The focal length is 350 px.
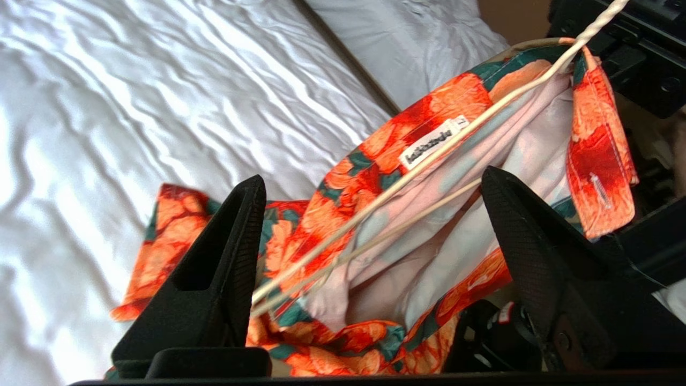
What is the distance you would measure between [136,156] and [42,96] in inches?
4.62

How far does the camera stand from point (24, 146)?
0.358m

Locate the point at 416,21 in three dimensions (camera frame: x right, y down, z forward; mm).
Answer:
(311, -735, 1435)

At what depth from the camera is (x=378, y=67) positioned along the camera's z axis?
144.2cm

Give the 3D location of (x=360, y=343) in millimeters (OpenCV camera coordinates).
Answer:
(17, 132, 311)

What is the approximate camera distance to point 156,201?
40.0 cm

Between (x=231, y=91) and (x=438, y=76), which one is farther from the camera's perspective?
(x=438, y=76)

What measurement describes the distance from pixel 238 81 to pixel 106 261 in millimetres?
367

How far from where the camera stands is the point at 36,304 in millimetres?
296

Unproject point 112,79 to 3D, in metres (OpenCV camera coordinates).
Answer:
(-0.307, -0.159, 0.460)

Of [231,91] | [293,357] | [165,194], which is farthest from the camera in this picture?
[231,91]

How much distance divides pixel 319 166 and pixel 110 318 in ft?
1.186

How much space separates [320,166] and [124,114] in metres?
0.288

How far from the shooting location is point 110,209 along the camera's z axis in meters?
0.370

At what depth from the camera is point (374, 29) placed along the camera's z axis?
1433mm

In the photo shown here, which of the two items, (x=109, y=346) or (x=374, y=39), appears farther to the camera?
(x=374, y=39)

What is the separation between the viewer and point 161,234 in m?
0.385

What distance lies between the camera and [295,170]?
1.817ft

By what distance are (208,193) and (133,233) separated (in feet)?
0.328

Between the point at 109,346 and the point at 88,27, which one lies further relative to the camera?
the point at 88,27

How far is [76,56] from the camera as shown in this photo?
44.8 centimetres

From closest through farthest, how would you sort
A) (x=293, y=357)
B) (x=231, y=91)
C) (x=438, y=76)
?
(x=293, y=357) → (x=231, y=91) → (x=438, y=76)

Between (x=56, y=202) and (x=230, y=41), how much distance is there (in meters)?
0.426
